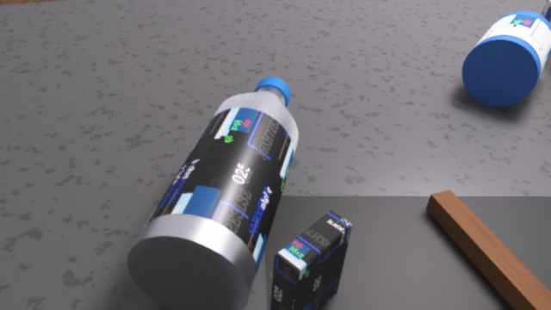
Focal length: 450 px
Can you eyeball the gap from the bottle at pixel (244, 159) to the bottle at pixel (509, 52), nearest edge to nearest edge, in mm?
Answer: 189 mm.
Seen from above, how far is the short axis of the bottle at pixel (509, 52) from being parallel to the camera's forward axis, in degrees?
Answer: 55°.
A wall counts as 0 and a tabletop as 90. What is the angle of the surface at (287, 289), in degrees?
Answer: 0°.
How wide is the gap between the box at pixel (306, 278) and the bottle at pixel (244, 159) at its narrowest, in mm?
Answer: 10 mm.
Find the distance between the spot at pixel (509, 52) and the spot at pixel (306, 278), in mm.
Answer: 322 mm.
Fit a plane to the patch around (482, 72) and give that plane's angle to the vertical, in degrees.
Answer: 0°.
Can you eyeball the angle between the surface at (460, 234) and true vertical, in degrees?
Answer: 1°.
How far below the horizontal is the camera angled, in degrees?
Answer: 38°.
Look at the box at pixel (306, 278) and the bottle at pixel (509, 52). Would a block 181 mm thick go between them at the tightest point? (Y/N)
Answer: Y.
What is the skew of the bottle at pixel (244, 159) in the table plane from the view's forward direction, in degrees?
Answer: 10°.
